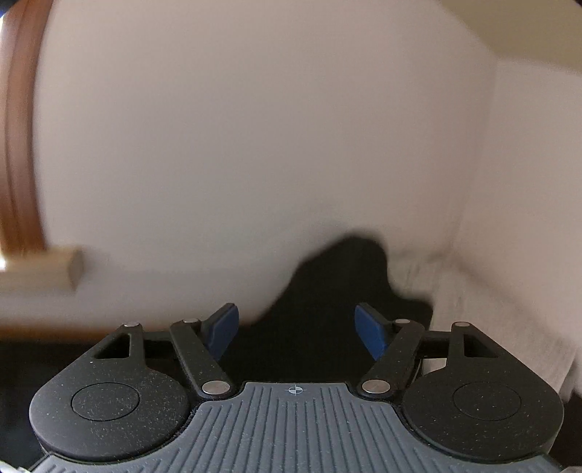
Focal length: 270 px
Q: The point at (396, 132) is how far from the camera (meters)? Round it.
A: The point at (396, 132) sits about 0.24 meters away.
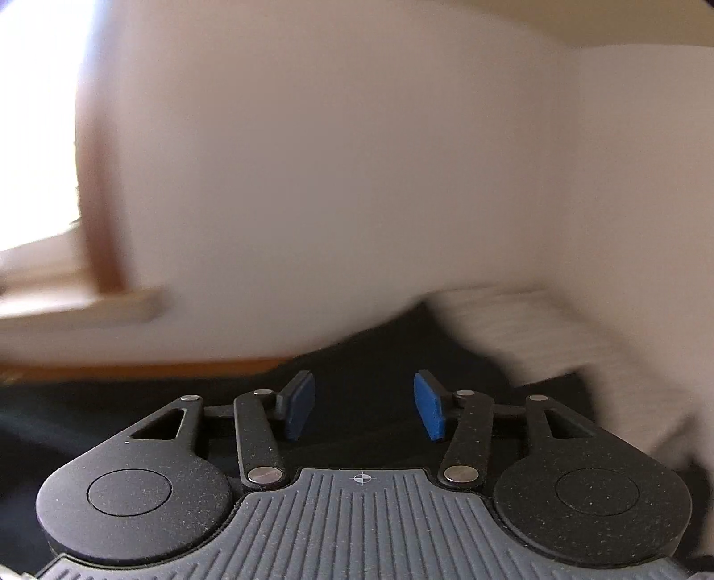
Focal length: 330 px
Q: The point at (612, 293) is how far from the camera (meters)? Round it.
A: The point at (612, 293) sits about 0.37 meters away.
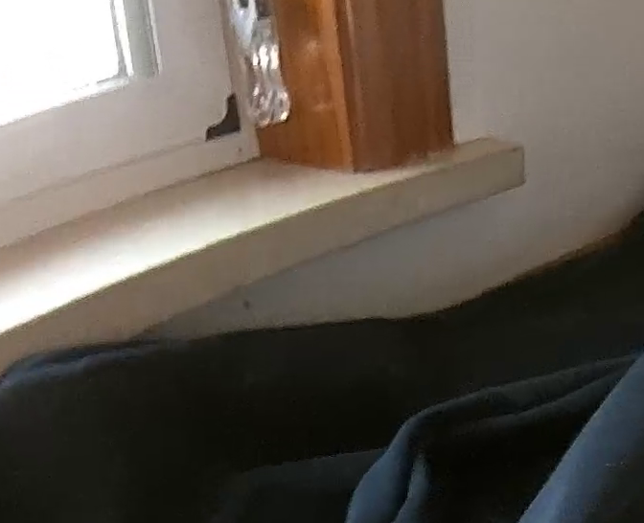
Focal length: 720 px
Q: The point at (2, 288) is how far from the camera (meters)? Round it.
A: The point at (2, 288) sits about 0.32 meters away.
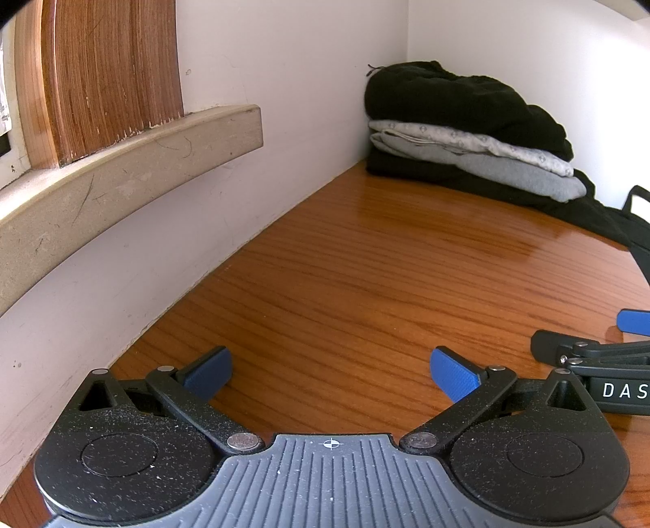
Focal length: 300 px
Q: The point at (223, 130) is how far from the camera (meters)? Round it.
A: The point at (223, 130) sits about 0.15 meters away.
